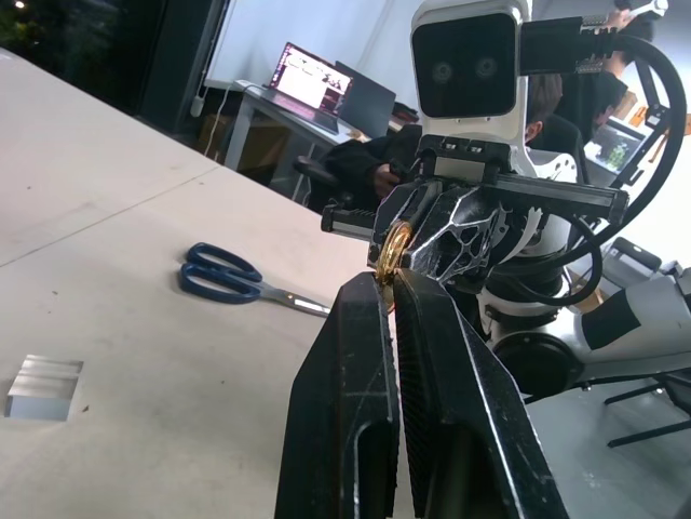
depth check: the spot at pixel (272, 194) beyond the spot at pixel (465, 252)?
yes

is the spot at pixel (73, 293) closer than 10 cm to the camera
no

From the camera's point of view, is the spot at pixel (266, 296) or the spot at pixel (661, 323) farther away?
The spot at pixel (266, 296) is further away.

